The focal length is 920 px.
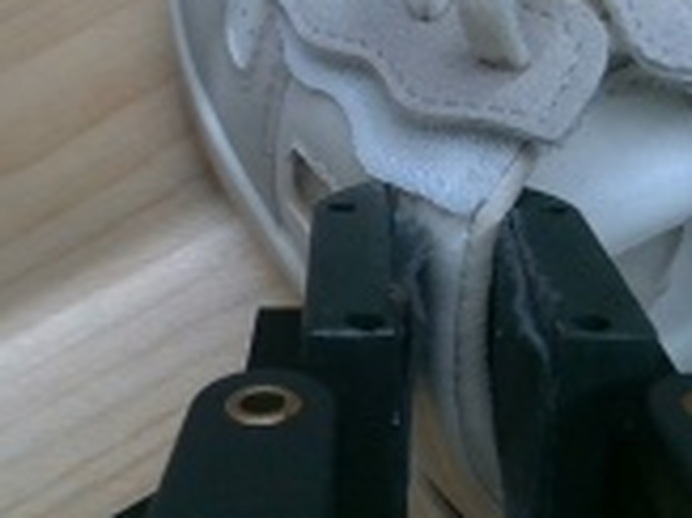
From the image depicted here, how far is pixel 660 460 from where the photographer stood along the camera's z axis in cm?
6.8

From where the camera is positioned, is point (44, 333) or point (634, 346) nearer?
point (634, 346)

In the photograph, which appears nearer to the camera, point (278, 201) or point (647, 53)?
point (647, 53)

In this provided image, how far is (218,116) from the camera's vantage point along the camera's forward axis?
14.1 cm

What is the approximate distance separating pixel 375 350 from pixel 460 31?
3.9 cm

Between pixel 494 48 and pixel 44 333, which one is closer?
pixel 494 48

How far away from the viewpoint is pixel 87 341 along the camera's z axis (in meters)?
0.16

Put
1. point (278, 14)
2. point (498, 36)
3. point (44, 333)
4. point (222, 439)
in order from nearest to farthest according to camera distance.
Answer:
1. point (222, 439)
2. point (498, 36)
3. point (278, 14)
4. point (44, 333)

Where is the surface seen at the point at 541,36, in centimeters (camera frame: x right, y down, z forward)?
(2.0, -2.3, 9.4)

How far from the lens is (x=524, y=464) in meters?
0.08

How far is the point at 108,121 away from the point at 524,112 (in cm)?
10.0

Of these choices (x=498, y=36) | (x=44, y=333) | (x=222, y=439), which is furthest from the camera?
(x=44, y=333)

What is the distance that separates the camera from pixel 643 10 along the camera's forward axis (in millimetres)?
94

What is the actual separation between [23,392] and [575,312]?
10.7cm

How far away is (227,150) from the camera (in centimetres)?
14.4

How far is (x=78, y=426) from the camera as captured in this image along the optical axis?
0.15 m

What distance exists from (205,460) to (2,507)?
99mm

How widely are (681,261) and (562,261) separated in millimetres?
72

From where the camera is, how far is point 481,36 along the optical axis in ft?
0.30

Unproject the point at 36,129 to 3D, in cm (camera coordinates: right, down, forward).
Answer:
(-5.7, -2.4, 16.9)

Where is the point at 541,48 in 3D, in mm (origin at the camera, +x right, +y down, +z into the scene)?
(20, -22, 94)

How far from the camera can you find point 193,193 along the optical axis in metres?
0.17

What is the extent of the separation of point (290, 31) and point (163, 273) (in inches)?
2.53
